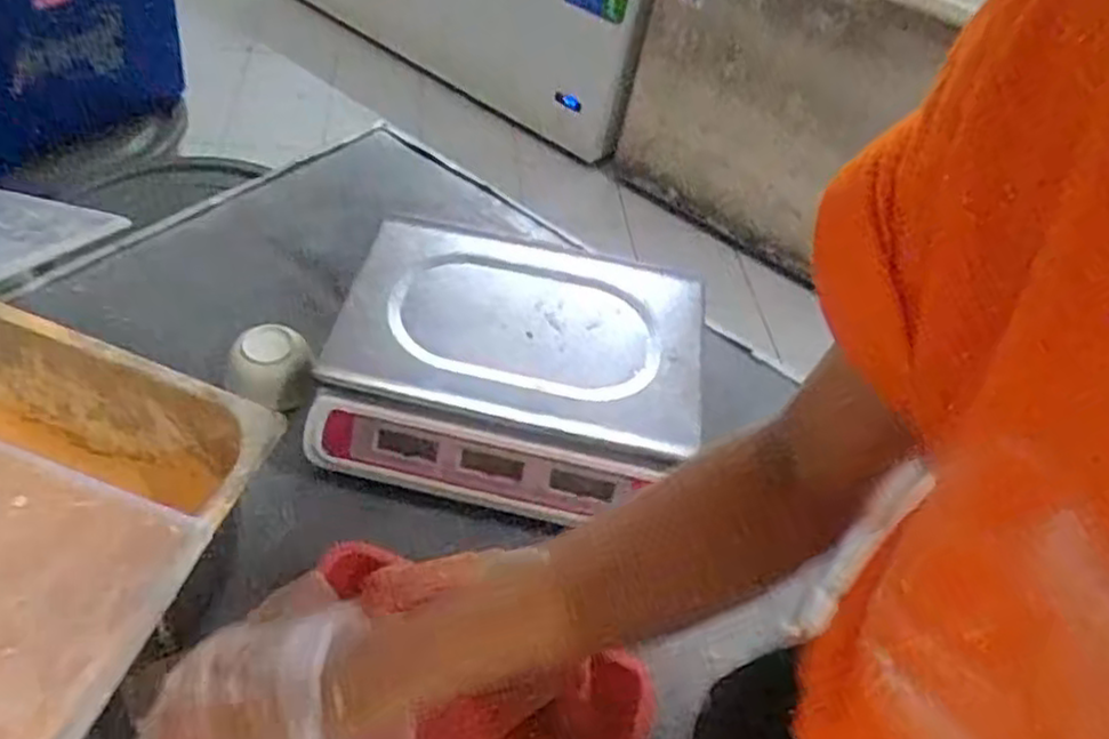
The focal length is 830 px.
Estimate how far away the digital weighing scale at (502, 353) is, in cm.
76.9
